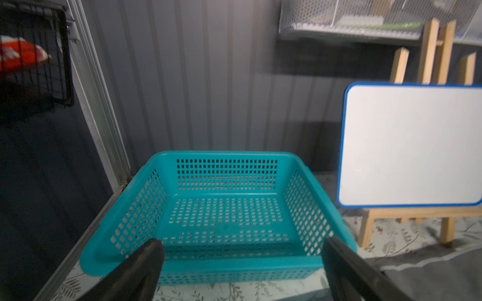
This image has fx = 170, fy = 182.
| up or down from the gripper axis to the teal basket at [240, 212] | down |
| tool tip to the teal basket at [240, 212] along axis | 22.5 cm |
